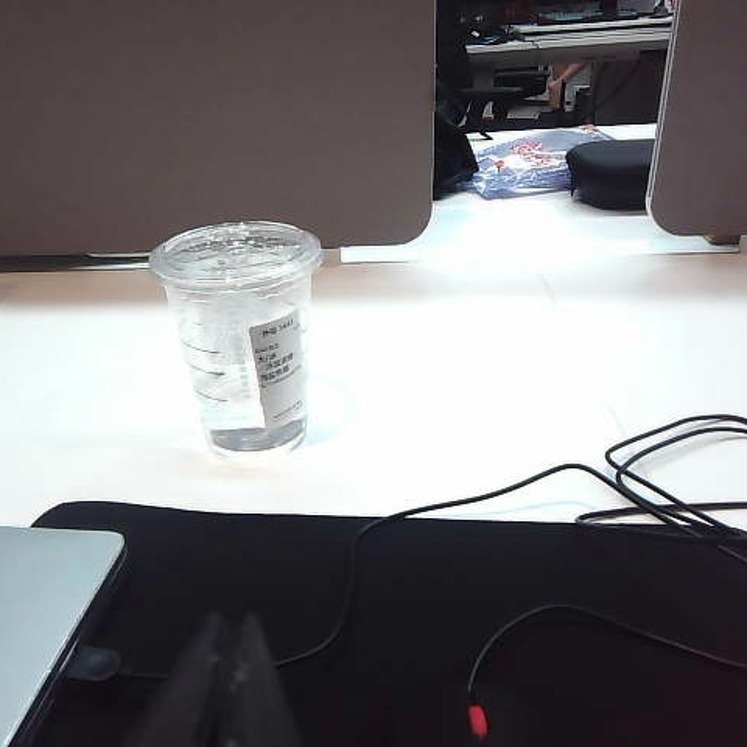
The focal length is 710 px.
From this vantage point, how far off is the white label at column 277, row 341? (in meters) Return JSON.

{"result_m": 0.385}

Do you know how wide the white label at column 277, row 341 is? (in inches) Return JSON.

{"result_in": 1.1}

